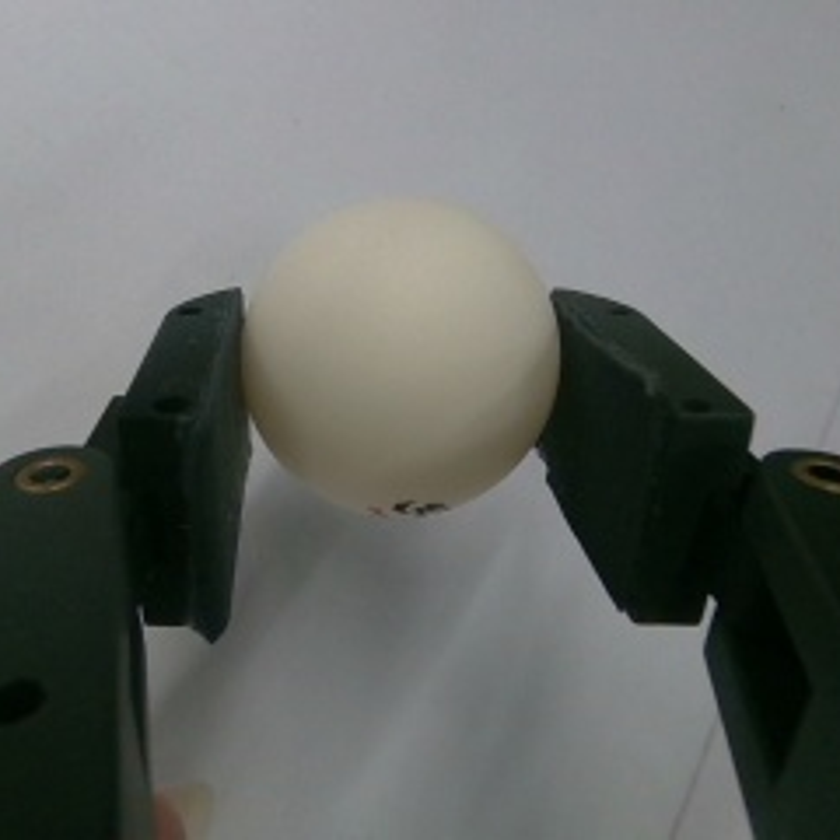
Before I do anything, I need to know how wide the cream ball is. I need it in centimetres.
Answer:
around 3.7 cm
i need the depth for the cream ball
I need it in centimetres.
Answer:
around 7.8 cm
